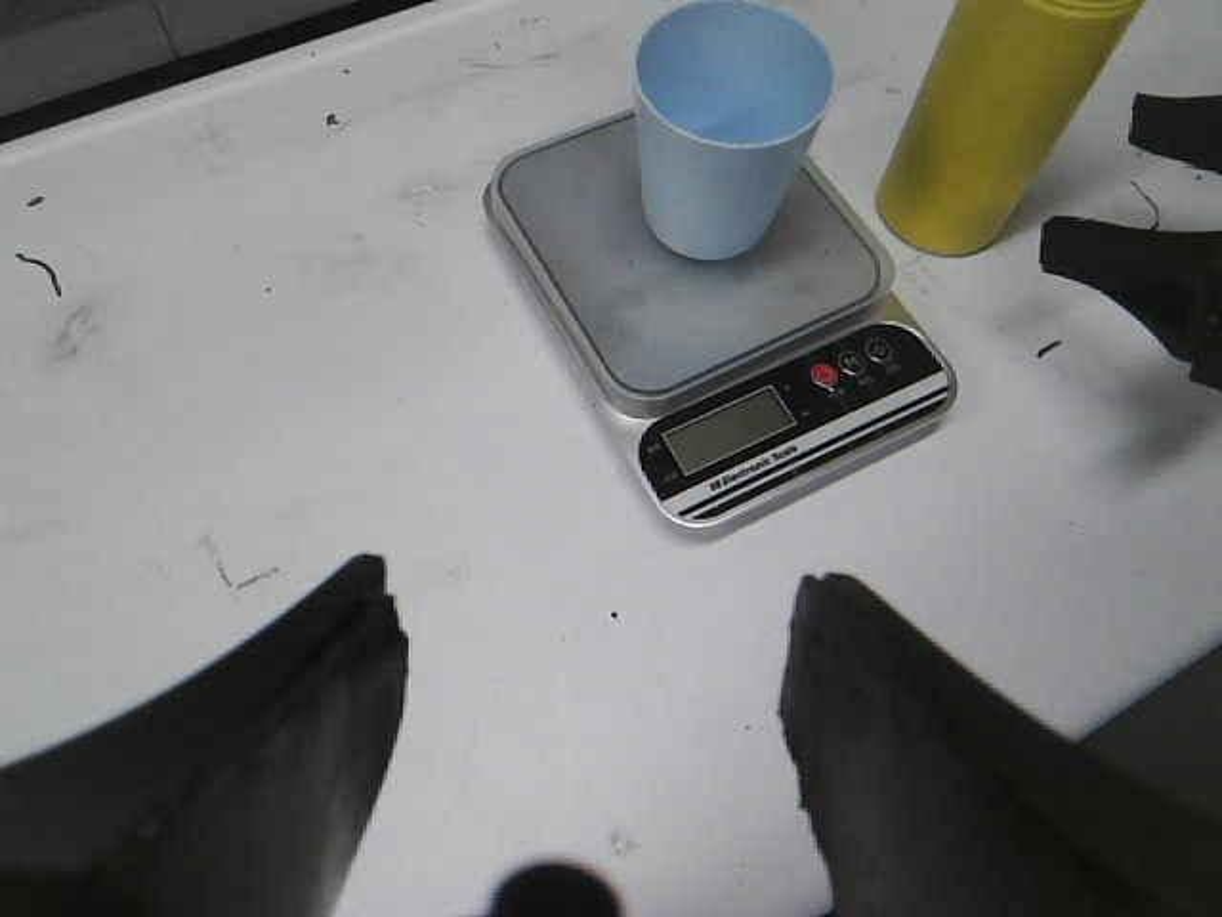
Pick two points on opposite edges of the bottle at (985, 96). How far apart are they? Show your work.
Actual span ≈ 6.2 cm
Edge pixels: (932, 63), (1055, 140)
Span in the image = sqrt((1055 - 932)^2 + (140 - 63)^2) = 145 px
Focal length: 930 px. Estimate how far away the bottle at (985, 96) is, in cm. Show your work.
Depth = focal length * actual span / span in the image = 930 * 6.2 / 145 = 39.8 cm
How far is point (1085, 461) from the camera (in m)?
0.41
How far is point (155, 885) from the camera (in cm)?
6.3
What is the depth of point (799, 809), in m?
0.34
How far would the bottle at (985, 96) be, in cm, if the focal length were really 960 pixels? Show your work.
Depth = focal length * actual span / span in the image = 960 * 6.2 / 145 = 41.0 cm
